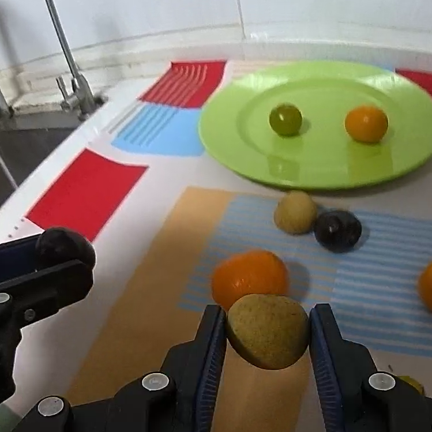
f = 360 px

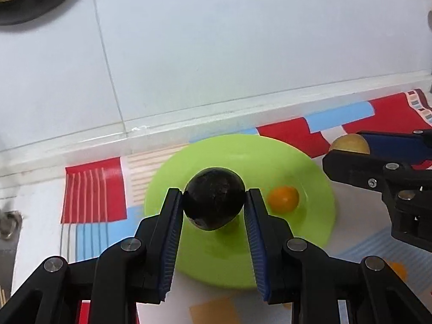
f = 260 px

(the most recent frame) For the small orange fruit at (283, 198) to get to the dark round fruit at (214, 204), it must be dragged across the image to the left.
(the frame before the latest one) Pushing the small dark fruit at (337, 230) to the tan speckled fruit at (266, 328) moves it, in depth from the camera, closer
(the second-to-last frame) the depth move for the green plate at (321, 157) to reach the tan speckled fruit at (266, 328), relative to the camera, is closer
